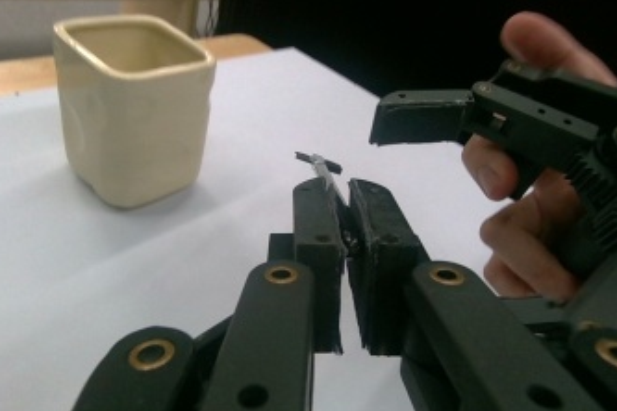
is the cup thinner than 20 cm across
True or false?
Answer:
true
